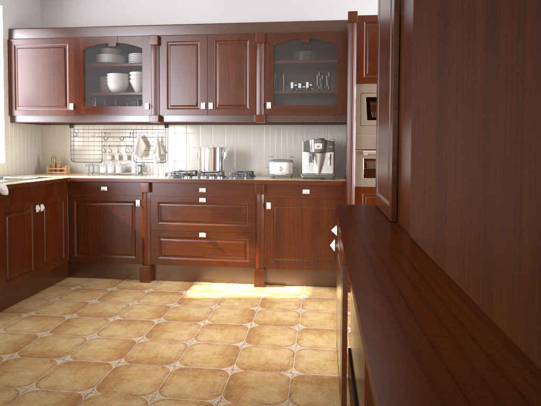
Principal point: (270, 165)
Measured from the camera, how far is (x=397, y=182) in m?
1.61

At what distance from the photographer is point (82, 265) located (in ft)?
12.3

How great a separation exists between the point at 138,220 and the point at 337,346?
7.28 ft

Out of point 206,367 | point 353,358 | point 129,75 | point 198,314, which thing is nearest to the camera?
point 353,358

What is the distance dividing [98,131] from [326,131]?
2.09 metres

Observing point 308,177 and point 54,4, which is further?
point 54,4

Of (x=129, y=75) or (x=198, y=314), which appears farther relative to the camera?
(x=129, y=75)

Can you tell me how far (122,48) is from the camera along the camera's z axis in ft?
12.3

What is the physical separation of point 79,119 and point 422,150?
3208 millimetres

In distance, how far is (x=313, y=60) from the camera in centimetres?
359

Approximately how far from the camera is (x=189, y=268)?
3.66 metres

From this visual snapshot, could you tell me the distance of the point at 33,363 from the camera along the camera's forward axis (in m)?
2.27

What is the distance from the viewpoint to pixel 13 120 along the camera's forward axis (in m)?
3.90

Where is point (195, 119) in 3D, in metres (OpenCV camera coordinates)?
(-0.60, -0.37, 3.73)

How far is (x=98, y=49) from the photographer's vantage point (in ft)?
12.4

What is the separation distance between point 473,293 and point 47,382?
1.84m

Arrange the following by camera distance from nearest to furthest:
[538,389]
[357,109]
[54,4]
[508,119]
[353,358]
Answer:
1. [538,389]
2. [508,119]
3. [353,358]
4. [357,109]
5. [54,4]

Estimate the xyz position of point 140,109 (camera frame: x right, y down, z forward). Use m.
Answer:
(-1.04, -0.45, 3.76)

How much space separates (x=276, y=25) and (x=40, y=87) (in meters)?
2.00

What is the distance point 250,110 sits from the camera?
3.66m

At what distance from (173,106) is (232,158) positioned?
732 millimetres

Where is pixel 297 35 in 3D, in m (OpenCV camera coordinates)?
(0.21, -1.00, 3.59)

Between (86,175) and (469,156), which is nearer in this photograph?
(469,156)
